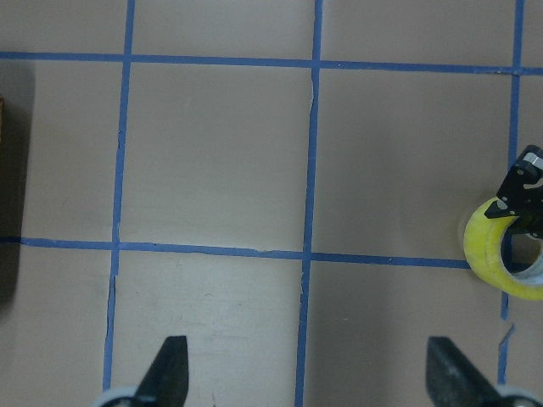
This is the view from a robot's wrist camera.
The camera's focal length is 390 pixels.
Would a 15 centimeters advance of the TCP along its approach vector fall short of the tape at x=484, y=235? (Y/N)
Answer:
Y
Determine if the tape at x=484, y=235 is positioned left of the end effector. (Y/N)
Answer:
N
